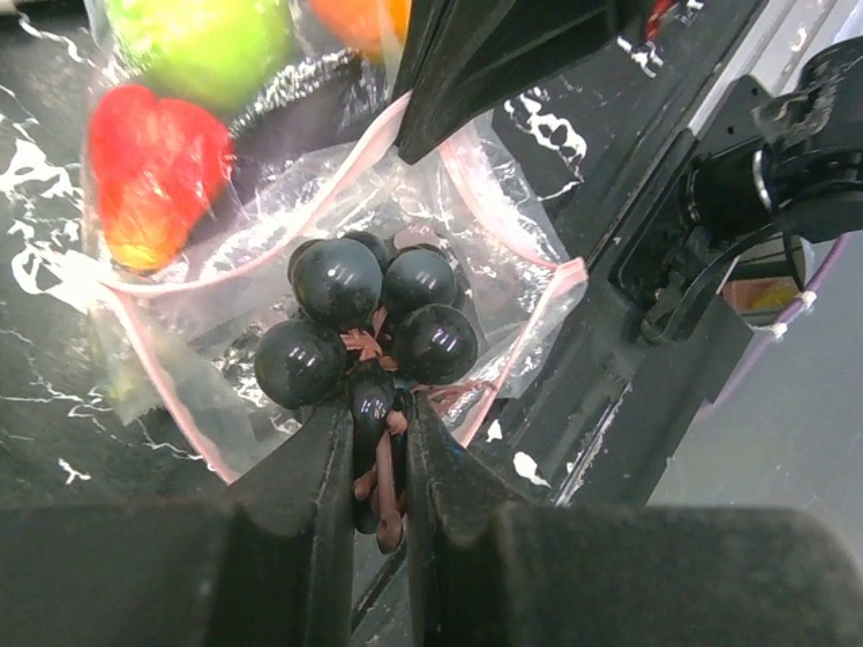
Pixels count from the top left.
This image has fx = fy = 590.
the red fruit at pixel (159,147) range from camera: 24 centimetres.
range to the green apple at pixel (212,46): 24 centimetres.
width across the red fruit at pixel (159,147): 6 centimetres.
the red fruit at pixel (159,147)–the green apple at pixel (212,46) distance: 5 centimetres.
